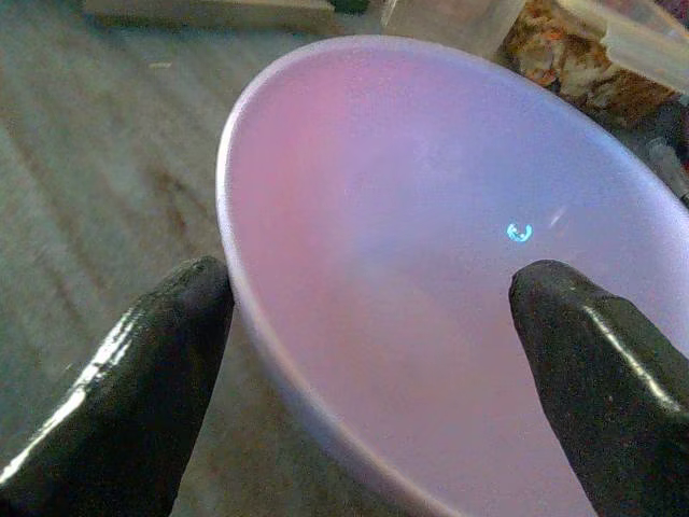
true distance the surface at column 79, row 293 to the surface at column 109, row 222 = 2.6 centimetres.
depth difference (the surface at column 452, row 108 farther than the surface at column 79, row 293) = 3.5 centimetres.
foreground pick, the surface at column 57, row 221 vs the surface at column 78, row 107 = The surface at column 57, row 221.
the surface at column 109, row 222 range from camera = 13.1 centimetres.
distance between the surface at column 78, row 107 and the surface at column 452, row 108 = 13.6 centimetres.
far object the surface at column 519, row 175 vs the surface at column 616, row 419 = The surface at column 519, row 175.
